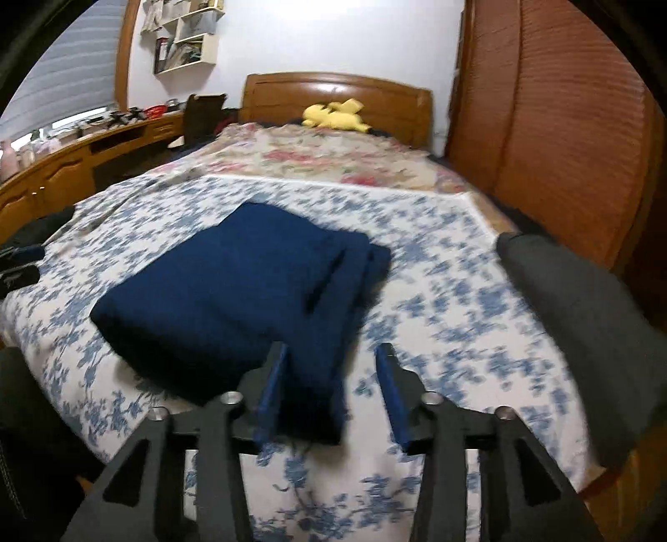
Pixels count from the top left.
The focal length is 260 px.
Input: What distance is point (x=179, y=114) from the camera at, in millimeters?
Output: 1469mm
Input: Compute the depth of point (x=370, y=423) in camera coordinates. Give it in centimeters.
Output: 21.0cm
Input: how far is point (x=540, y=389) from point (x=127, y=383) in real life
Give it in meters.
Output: 0.472m
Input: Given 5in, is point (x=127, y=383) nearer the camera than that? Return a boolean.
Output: False
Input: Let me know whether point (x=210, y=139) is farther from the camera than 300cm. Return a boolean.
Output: False
